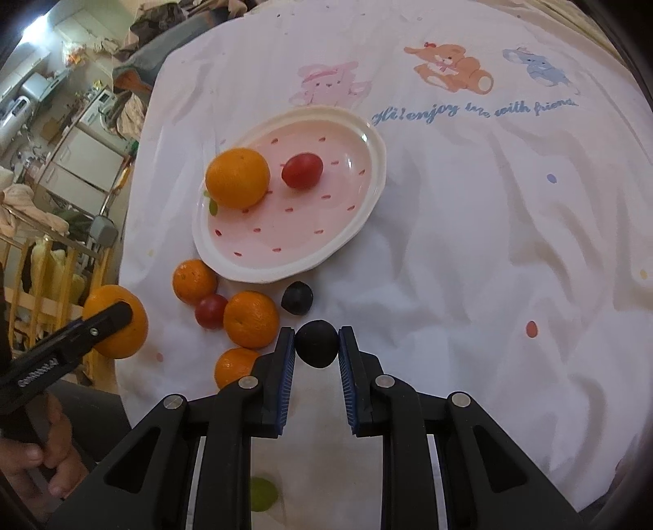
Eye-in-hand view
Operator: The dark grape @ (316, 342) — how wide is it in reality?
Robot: 2.2 cm
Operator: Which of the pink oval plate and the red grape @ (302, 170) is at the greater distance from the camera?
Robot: The red grape
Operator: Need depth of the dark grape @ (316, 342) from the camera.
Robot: 11.4 cm
